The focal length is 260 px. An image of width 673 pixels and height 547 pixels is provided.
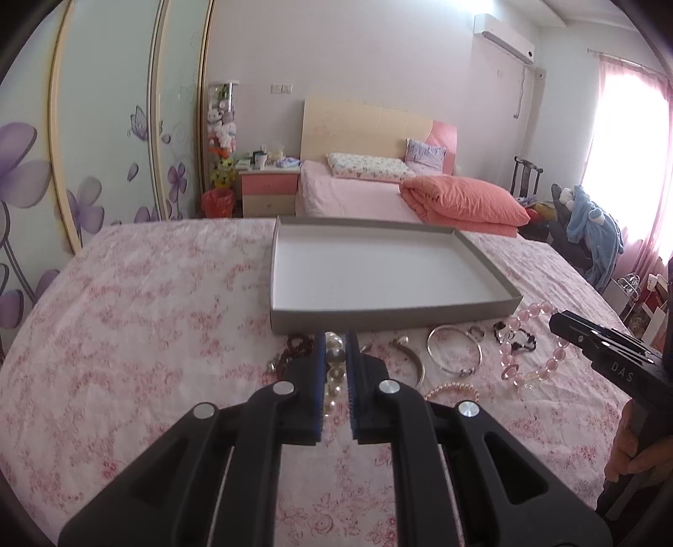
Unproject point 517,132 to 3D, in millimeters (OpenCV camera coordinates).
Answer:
(2183, -1697, 2164)

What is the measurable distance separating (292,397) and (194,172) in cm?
222.7

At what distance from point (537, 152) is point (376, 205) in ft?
8.030

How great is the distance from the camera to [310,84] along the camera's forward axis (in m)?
1.712

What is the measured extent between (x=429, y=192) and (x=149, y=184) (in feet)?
5.068

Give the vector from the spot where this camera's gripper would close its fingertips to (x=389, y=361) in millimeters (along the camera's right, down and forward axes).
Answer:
(52, 49, 106)

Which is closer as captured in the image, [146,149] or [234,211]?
[146,149]

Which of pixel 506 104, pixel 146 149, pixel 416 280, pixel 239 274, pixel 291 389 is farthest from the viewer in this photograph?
pixel 506 104

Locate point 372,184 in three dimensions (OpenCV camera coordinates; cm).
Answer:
(25.9, -63.1, 172.6)

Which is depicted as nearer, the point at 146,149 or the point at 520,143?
the point at 146,149

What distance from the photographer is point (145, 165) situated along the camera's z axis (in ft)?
3.359

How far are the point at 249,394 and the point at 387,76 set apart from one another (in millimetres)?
2452

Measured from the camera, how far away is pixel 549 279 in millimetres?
412

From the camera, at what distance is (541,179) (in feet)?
6.852

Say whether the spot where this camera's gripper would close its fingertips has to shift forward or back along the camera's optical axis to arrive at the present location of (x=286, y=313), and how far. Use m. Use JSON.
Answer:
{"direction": "forward", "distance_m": 0.098}

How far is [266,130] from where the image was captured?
1886mm

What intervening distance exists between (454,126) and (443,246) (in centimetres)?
233.2

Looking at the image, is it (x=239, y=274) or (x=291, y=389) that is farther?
(x=239, y=274)

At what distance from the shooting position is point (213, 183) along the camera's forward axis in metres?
1.894

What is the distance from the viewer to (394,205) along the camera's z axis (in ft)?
4.820

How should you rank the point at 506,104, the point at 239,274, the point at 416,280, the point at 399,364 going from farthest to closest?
the point at 506,104 > the point at 416,280 > the point at 239,274 > the point at 399,364

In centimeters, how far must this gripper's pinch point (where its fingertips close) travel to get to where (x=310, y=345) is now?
11.3

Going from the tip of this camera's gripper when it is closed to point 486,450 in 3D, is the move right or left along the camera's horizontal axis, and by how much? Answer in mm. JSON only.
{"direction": "right", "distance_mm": 36}

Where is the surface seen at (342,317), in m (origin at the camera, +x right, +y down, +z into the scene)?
(0.007, 0.040, 0.241)

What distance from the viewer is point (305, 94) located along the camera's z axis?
5.770 feet

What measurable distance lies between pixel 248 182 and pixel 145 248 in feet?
5.344

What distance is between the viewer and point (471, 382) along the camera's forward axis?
218 millimetres
